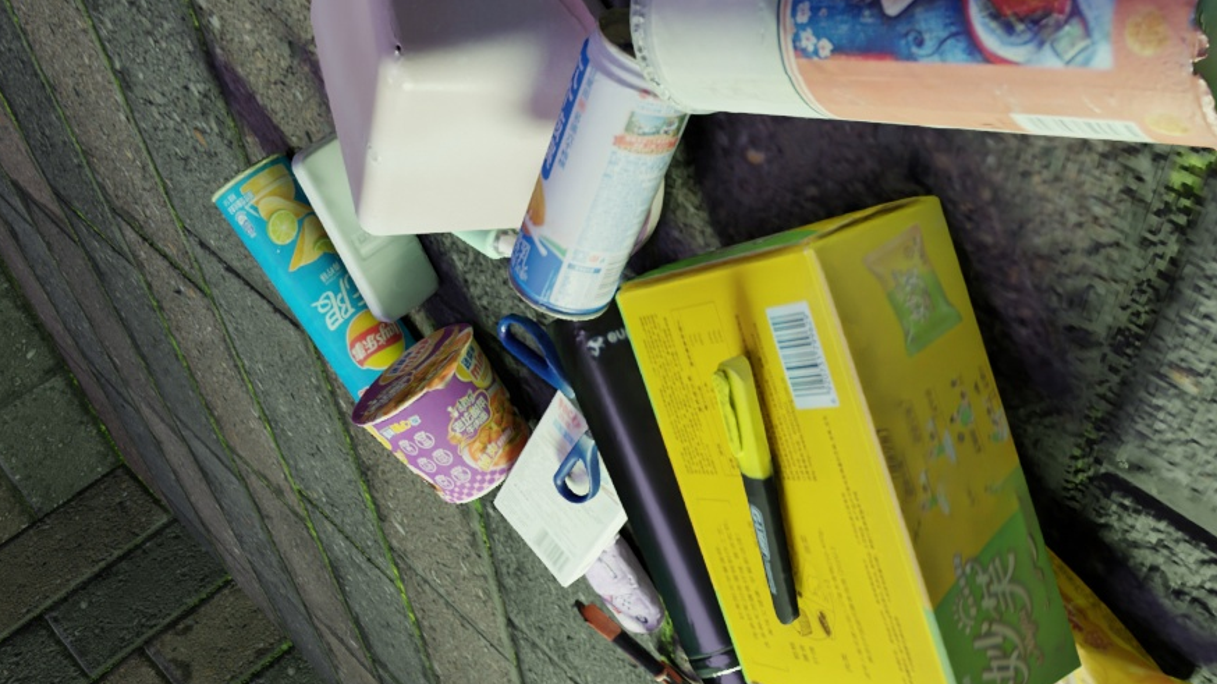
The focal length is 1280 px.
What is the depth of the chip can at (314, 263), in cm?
101.7
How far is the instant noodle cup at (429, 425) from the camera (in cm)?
93.9
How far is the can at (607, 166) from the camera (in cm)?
57.1
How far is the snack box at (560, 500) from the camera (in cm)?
87.8
